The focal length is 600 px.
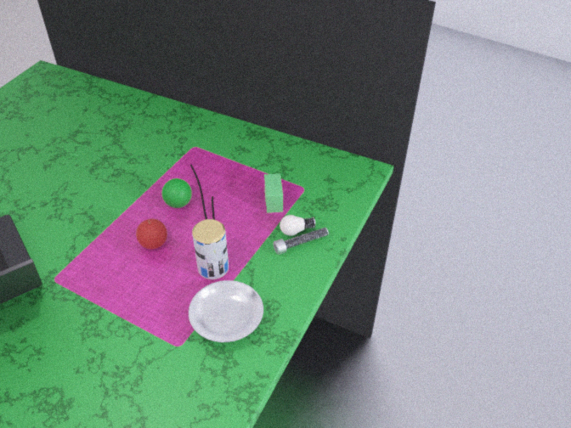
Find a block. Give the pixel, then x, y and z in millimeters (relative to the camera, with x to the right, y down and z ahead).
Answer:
[274, 193], at (-26, -48, 1373)

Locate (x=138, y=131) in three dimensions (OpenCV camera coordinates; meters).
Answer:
(-0.401, -0.226, 1.625)

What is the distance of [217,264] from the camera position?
1230 mm

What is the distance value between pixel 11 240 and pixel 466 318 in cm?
161.6

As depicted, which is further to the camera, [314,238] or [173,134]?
[173,134]

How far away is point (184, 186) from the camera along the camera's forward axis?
137.8 centimetres

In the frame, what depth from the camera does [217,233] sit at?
1.19 metres

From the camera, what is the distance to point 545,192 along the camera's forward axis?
273.9 cm

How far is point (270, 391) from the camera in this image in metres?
1.10

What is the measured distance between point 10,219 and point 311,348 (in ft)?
3.83

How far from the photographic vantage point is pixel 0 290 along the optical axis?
1114 mm

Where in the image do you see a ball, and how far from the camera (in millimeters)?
(177, 193), 1366 millimeters

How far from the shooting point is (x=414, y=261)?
8.029 feet

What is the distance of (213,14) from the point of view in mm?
1553

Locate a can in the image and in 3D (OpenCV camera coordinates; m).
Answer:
(211, 249), at (-0.148, 0.070, 1.191)

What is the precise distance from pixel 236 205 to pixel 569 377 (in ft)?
4.59

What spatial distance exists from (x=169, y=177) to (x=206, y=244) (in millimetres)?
369

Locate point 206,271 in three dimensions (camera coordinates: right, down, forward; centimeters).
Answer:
(-16.3, 11.9, 124.1)
